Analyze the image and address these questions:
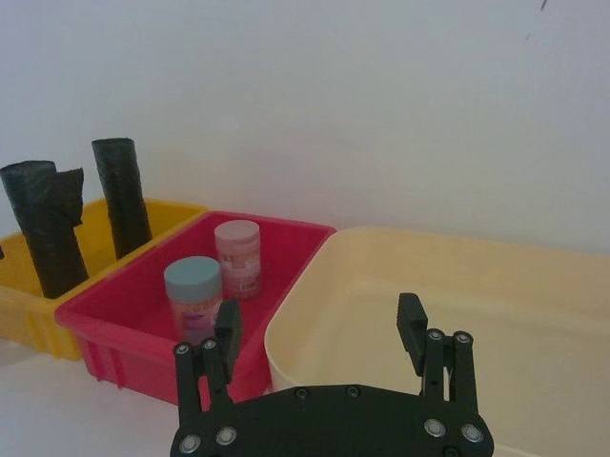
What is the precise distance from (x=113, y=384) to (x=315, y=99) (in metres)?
0.36

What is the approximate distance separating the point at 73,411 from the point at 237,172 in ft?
1.08

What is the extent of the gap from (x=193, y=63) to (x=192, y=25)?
0.04m

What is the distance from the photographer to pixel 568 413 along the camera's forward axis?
0.30m

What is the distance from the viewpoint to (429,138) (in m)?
0.42

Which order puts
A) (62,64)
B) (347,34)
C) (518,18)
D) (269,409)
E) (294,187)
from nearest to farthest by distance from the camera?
(269,409) < (518,18) < (347,34) < (294,187) < (62,64)

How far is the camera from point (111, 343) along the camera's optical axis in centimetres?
27.4

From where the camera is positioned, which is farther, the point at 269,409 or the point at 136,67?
the point at 136,67

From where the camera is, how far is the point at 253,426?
0.343 feet

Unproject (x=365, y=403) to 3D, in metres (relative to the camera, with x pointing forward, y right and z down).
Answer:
(0.110, 0.017, 0.051)

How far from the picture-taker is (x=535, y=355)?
1.150 ft

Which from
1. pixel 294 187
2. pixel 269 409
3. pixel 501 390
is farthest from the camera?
pixel 294 187

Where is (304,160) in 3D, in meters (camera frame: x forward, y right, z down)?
(0.484, -0.003, -0.088)

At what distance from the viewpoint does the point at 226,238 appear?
392mm

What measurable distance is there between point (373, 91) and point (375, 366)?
292 mm

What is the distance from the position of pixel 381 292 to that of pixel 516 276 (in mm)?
145

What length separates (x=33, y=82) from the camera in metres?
0.58

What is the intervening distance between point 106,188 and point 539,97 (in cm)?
47.8

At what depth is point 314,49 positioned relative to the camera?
42.4 cm

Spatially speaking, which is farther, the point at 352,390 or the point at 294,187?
the point at 294,187

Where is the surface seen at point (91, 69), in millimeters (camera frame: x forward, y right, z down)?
(534, -311, -231)

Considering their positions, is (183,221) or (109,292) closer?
(109,292)

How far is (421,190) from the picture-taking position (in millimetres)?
450
